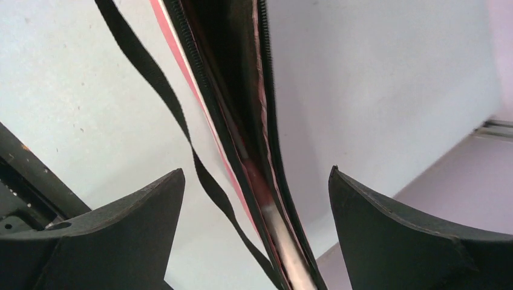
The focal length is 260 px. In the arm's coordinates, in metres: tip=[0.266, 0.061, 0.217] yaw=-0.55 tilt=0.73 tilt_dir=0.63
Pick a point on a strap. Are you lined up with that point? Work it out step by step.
Strap: at (134, 51)
Going straight down, the gripper lands at: (204, 123)
Error right in the image ~ -0.076 m
Error up in the image ~ 0.088 m
Image right, in the arm's axes = (cos(yaw), sin(yaw)) = (cos(-0.55), sin(-0.55)) = (0.853, -0.523)
Image up, in the arm's axes = (-sin(yaw), cos(yaw)) = (0.523, 0.853)
Move = error right * image right + error up * image up = -0.076 * (0.853, -0.523) + 0.088 * (0.523, 0.853) = (-0.019, 0.115) m
New position = tip + move = (0.266, 0.061) + (-0.019, 0.115) = (0.247, 0.176) m
Distance to move = sqrt((-0.019)**2 + 0.115**2) = 0.117 m
Lined up (within 0.02 m)? 0.117 >= 0.02, so no
